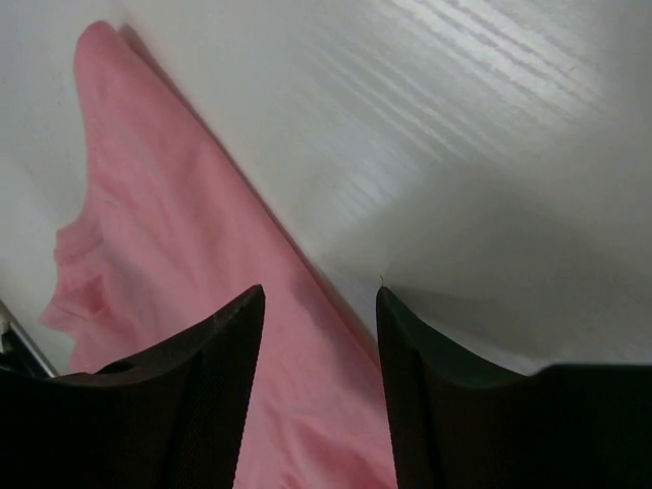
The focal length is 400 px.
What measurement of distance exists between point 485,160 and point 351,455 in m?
0.153

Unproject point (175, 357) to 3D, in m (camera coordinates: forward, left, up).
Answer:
(0.081, 0.033, -0.024)

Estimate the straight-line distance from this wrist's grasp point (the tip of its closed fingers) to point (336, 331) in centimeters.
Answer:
2.7

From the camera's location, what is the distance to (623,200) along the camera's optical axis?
97mm

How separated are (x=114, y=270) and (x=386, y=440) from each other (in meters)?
0.204

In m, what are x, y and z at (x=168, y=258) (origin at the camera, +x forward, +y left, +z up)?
(0.222, 0.093, -0.009)

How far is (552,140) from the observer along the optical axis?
101mm

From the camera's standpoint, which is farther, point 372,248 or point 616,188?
point 372,248

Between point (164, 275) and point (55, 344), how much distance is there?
0.261 metres

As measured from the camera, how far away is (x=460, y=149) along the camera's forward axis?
11.4cm

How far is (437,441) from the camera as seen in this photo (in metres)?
0.061

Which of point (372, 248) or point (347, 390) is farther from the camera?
point (347, 390)

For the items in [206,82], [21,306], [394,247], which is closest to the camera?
[394,247]

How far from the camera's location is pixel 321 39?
12.6cm

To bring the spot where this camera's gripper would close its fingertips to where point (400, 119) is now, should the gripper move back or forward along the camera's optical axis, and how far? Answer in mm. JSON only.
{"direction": "back", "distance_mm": 28}

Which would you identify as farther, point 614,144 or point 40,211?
point 40,211

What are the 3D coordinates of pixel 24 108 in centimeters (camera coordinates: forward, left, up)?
(25.4, 20.0, 8.6)

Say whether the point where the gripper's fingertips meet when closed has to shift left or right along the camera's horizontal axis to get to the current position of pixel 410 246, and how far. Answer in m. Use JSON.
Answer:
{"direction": "right", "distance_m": 0.031}

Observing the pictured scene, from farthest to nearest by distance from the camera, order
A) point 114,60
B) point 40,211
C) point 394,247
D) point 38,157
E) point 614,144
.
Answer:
1. point 40,211
2. point 38,157
3. point 114,60
4. point 394,247
5. point 614,144

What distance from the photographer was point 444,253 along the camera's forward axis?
0.128 meters

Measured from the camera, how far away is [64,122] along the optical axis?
0.766 ft

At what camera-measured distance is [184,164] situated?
184 millimetres

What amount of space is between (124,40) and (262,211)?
10.2cm

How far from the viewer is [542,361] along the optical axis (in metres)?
0.123

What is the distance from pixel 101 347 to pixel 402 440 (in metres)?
0.296

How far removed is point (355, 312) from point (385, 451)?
2.77 inches

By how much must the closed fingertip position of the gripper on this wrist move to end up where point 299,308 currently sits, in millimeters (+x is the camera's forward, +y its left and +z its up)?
(27, 10, -10)
